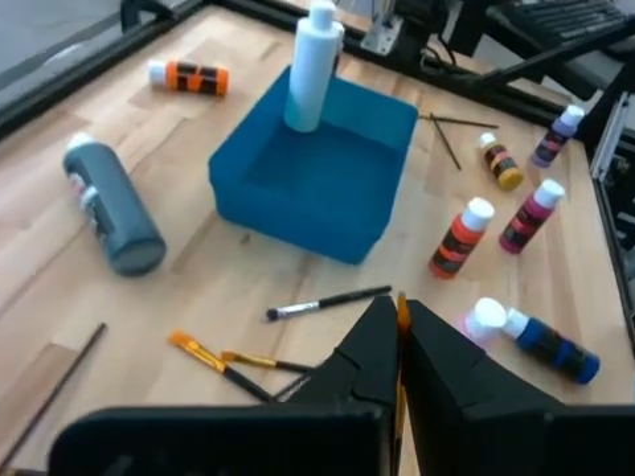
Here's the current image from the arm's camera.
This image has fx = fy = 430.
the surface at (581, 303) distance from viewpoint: 46.2 centimeters
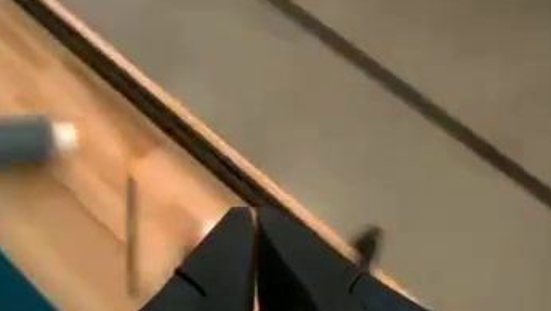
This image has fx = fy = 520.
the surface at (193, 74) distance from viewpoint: 175.2 centimeters
